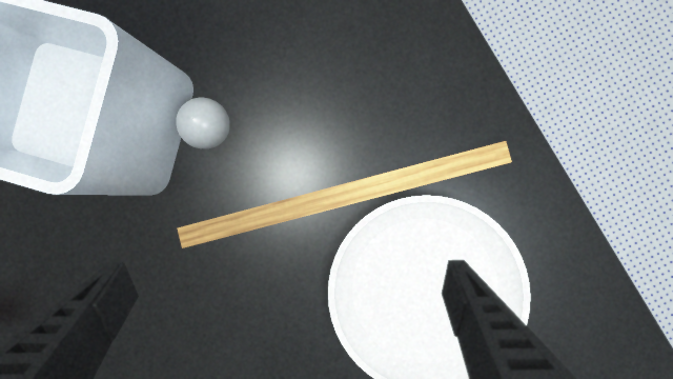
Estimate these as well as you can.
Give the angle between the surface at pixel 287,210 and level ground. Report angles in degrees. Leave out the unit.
0
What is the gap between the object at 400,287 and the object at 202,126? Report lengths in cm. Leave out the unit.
12
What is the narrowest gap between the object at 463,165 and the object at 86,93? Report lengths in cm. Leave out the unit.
3
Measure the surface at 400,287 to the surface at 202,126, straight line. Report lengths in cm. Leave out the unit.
19
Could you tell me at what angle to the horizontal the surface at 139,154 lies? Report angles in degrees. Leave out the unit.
90
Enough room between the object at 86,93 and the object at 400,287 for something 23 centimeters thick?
no
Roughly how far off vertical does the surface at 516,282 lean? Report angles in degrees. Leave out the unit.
39
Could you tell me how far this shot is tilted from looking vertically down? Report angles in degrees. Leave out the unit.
4
